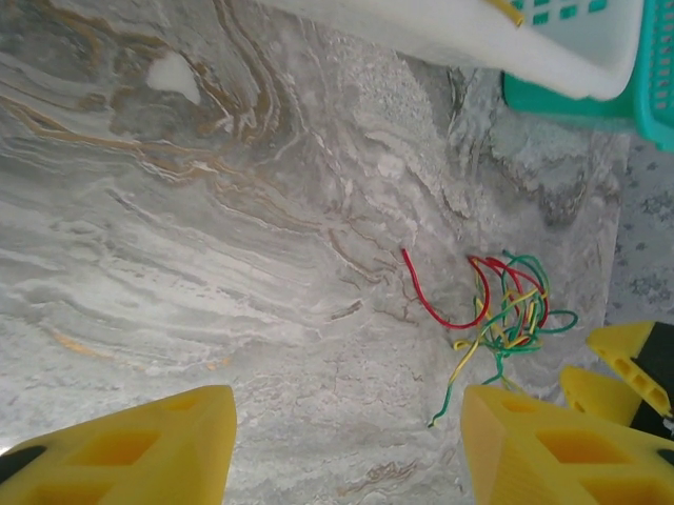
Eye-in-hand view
> Relative to my fingertips, how far to the side is the white basket @ <464, 25>, in centimetres?
right by 3.4 cm
> Relative to my fingertips, how far to the side is the teal basket @ <642, 109>, in centimetres?
right by 17.1 cm
> How far ahead of the fingertips is the white basket @ <464, 25>, measured along the gripper's pointing direction, in centimetres?
~6.8 cm
